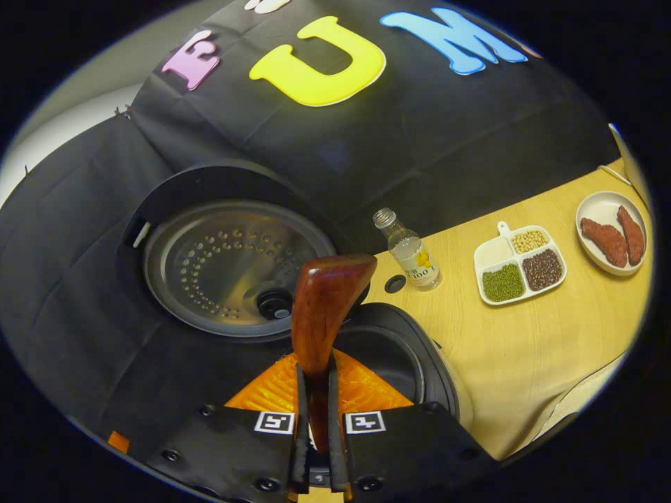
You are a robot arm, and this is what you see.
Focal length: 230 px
Q1. If I drew a straight line from the surface at (381, 402) to the spot at (402, 356), how long would it be?
A1. Looks like 118 millimeters.

Q2. Distance of the surface at (284, 137) from the lens?
A2. Depth: 524 millimeters.

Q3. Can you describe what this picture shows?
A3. A gripper holds a reddish-brown wooden handle in front of a black appliance with its lid open, beside a wooden table with a clear bottle, a divided white dish of beans and a bowl of reddish food, with colorful letters on a dark backdrop behind.

Q4. From the camera, how far is the spot at (402, 356)?
A4. Its depth is about 181 millimeters.

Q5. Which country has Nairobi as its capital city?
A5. Kenya

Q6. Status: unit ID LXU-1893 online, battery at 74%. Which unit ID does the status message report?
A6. The unit ID is LXU-1893.

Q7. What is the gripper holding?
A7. A reddish-brown wooden handle

